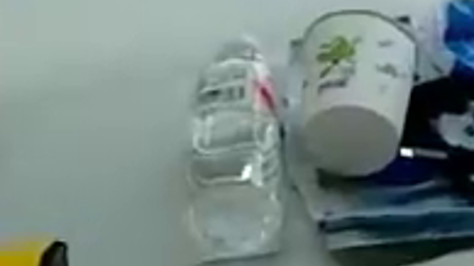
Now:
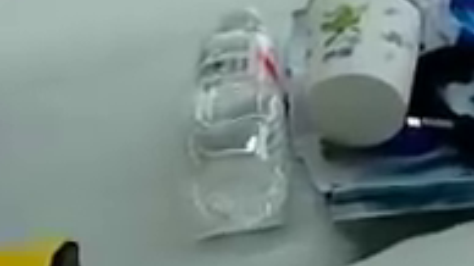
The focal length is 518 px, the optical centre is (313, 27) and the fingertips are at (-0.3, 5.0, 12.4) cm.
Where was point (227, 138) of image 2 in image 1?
[223, 165]
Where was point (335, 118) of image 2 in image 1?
[330, 148]
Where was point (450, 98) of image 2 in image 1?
[443, 129]
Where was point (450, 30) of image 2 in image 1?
[444, 62]
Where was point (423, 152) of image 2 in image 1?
[416, 182]
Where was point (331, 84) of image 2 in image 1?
[325, 115]
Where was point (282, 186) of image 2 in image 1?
[277, 214]
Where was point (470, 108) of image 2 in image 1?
[463, 139]
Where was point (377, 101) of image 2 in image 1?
[371, 132]
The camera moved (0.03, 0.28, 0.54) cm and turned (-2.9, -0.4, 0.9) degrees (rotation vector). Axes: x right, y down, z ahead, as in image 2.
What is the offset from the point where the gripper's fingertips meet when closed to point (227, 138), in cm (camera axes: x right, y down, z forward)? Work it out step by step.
In image 1: (223, 165)
Lens distortion: small
With the camera's turn undone = (223, 165) rotated by (2.9, 0.4, -0.9) degrees = (230, 138)
Parallax in x = 230 - 227 = 3 px, too small to triangulate
Depth by eye ≈ 25.5 cm
Right of the camera ≈ -4.3 cm
Down from the camera ≈ 5.6 cm
Offset = (right, down, depth) - fingertips = (-4.3, 5.6, 25.5) - (-0.3, 5.0, 12.4) = (-4.0, 0.6, 13.1) cm
Would the fingertips close on that exact spot? no
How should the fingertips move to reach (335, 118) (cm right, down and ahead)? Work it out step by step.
In image 1: (330, 148)
Lens distortion: small
With the camera's turn undone = (330, 148) rotated by (2.9, 0.4, -0.9) degrees = (335, 120)
Parallax in y = 120 - 118 = 2 px, too small to triangulate
Depth by eye ≈ 26.6 cm
Right of the camera = (x - centre x) * depth / focal length = (335 - 313) * 26.6 / 518 = 1.1 cm
Down from the camera = (y - centre y) * depth / focal length = (118 - 27) * 26.6 / 518 = 4.7 cm
Offset = (right, down, depth) - fingertips = (1.1, 4.7, 26.6) - (-0.3, 5.0, 12.4) = (1.4, -0.3, 14.2) cm
Would the fingertips close on that exact spot? no
